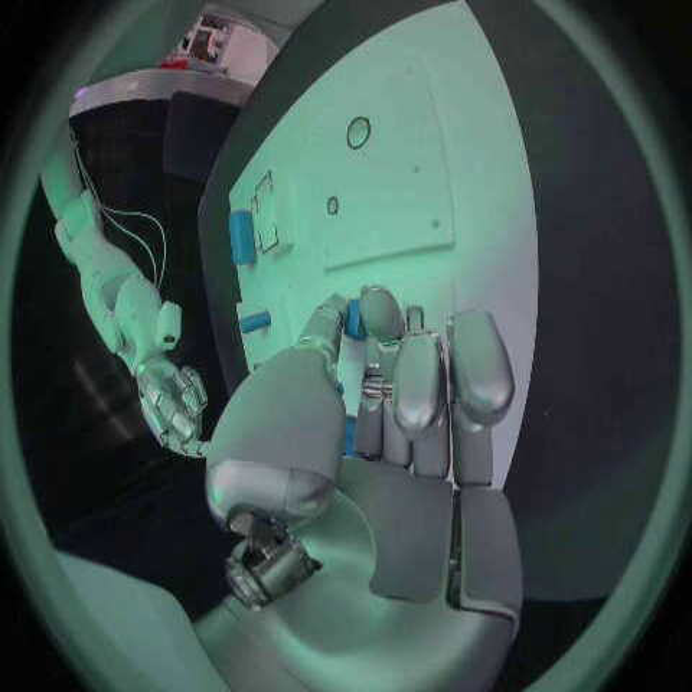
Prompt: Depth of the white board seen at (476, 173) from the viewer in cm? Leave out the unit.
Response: 8.2

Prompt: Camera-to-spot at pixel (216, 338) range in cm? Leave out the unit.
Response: 49.6

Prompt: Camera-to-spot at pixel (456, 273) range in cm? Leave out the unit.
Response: 10.6

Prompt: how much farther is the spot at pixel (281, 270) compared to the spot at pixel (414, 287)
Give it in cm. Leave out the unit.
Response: 9.0

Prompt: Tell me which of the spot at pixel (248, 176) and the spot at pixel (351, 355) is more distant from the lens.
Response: spot at pixel (248, 176)

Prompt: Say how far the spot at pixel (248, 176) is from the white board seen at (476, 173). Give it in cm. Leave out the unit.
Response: 29.6

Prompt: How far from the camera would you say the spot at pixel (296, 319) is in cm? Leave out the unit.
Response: 21.4

